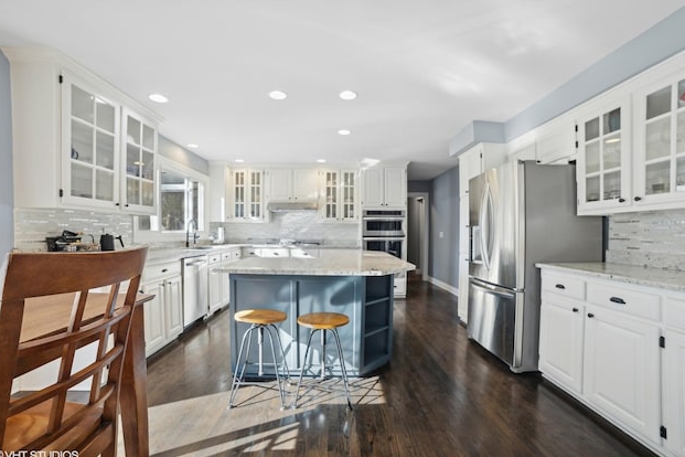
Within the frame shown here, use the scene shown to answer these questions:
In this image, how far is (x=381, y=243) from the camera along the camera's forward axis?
18.1 feet

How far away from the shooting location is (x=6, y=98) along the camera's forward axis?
2144mm

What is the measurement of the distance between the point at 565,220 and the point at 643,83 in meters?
1.05

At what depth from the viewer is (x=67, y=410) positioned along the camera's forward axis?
0.97 m

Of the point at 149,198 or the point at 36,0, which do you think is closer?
the point at 36,0

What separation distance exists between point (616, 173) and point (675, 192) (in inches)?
17.7

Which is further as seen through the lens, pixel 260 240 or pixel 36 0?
pixel 260 240

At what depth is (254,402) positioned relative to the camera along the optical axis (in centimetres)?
215

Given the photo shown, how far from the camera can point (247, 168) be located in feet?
19.0

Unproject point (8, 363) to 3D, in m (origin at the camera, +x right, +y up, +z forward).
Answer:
(-0.67, -0.27, 0.62)

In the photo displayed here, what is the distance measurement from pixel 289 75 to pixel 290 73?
40mm

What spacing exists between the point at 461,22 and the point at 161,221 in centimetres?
419

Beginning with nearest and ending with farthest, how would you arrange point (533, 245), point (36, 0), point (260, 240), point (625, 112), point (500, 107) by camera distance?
point (36, 0) → point (625, 112) → point (533, 245) → point (500, 107) → point (260, 240)

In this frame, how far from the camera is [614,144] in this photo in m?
2.27

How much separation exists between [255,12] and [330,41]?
0.50 meters

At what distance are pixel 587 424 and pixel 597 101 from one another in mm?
2287

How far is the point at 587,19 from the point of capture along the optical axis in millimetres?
1903

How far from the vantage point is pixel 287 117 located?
347 centimetres

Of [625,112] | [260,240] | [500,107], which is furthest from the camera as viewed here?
[260,240]

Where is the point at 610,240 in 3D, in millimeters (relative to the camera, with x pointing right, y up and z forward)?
(2191, -95, 2562)

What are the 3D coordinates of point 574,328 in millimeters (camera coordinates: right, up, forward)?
(1618, -698, 2186)

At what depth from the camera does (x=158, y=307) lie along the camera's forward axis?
2.96 metres
